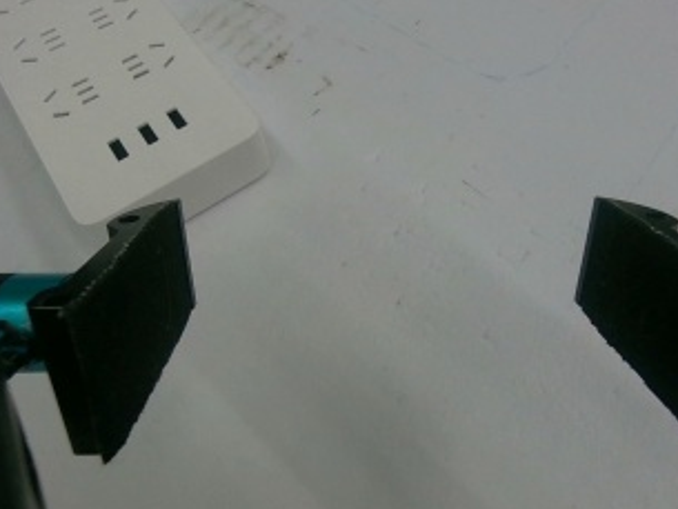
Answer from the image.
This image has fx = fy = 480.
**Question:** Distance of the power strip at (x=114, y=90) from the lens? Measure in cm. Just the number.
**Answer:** 22.0

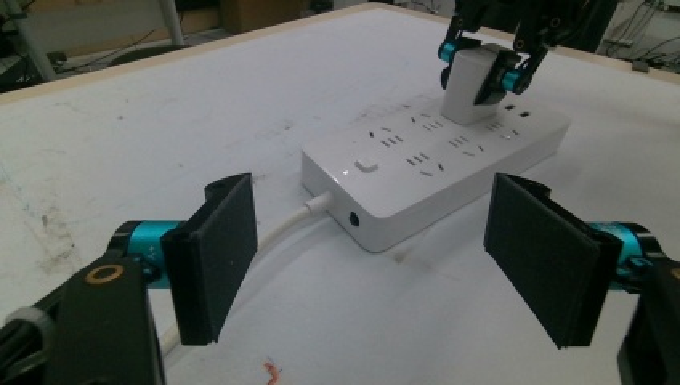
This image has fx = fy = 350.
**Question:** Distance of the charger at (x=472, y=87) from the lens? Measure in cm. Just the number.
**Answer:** 25.4

